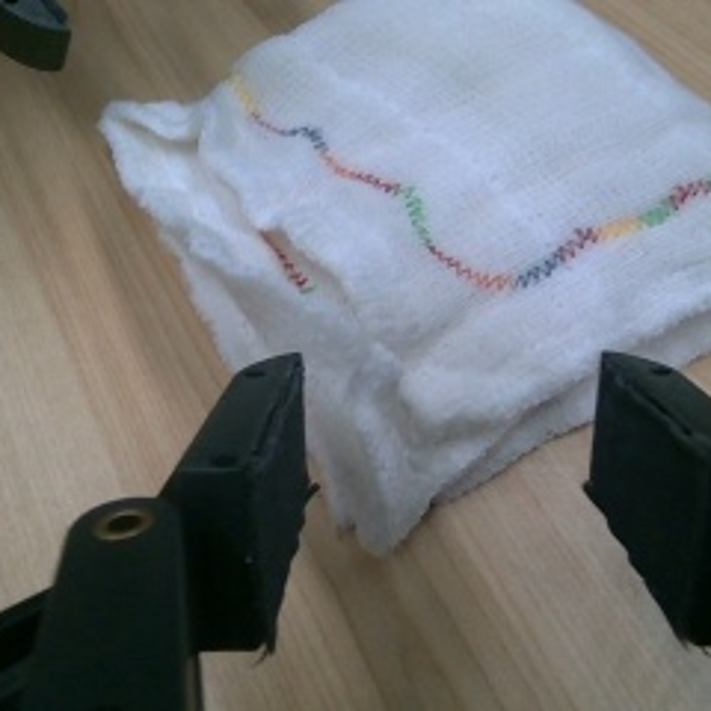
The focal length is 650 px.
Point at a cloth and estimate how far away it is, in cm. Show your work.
Location: (460, 208)
Edge pixels: (217, 346), (667, 77)
Size in the image = √((667 - 217)² + (346 - 77)²) = 524 px
Real size ≈ 13.3 cm
Depth = focal length · real size / size in the image = 650 · 13.3 / 524 = 16.5 cm
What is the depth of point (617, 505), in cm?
9.1
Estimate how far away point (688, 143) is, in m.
0.160
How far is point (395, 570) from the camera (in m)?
0.132
